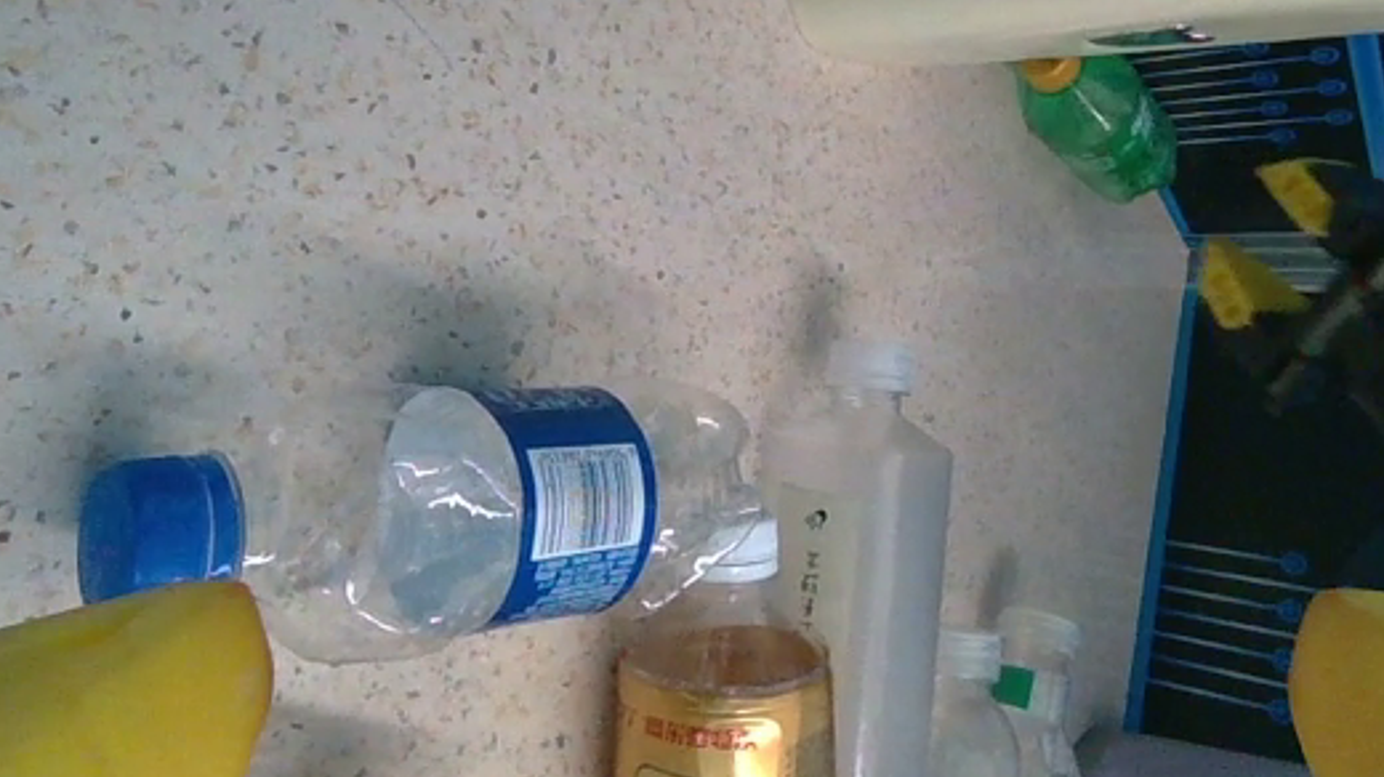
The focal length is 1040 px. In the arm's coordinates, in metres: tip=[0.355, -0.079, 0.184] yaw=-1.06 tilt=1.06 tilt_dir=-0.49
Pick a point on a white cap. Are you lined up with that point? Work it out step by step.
White cap: pixel (858, 363)
Spot straight below the gripper: (10, 456)
Error right in the picture ≈ 0.252 m
Error up in the picture ≈ 0.003 m
Picture right, in the arm's axes = (cos(yaw), sin(yaw)) = (cos(-1.06), sin(-1.06)) = (0.489, -0.872)
Picture up, in the arm's axes = (-sin(yaw), cos(yaw)) = (0.872, 0.489)
Move = error right × picture right + error up × picture up = 0.252 × (0.489, -0.872) + 0.003 × (0.872, 0.489) = (0.126, -0.218) m
Target = tip + move = (0.355, -0.079) + (0.126, -0.218) = (0.481, -0.297) m
Distance to move = √(0.126² + (-0.218)²) = 0.252 m
Lined up (within 0.02 m)? 0.252 ≥ 0.02, so no
